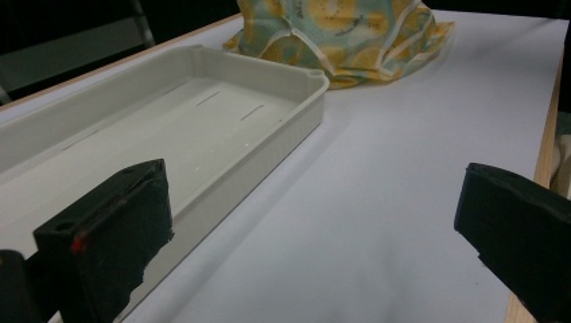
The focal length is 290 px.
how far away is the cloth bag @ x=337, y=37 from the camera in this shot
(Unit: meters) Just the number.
0.297
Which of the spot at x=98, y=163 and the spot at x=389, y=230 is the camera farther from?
spot at x=98, y=163
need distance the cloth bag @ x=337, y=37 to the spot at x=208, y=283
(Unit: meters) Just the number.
0.256
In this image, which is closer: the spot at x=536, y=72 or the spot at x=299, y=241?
spot at x=299, y=241
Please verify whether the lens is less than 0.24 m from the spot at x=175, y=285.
Yes
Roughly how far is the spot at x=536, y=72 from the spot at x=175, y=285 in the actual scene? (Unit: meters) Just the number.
0.424
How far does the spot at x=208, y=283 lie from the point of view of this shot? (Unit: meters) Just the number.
0.165
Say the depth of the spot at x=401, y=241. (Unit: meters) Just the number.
0.178
